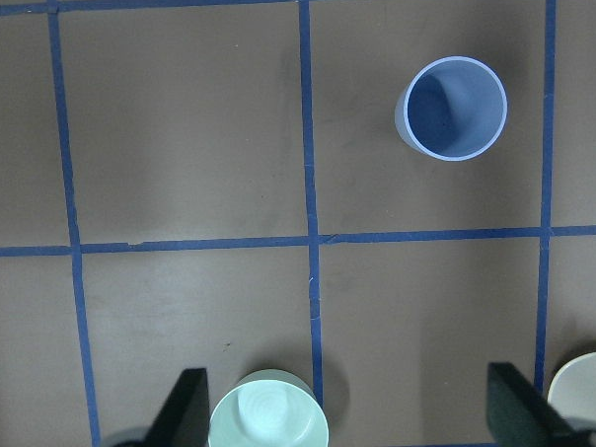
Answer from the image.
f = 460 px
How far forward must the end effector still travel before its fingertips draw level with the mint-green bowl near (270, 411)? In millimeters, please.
313mm
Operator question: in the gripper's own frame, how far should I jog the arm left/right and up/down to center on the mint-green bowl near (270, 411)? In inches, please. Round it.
left 2in, then down 8in
